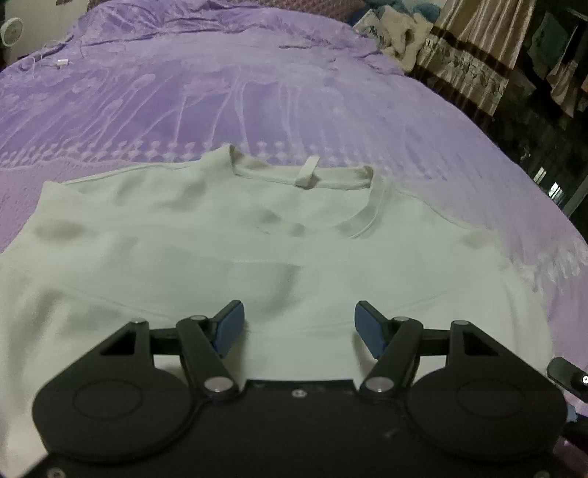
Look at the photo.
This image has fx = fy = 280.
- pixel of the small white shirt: (257,235)
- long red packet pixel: No long red packet in view
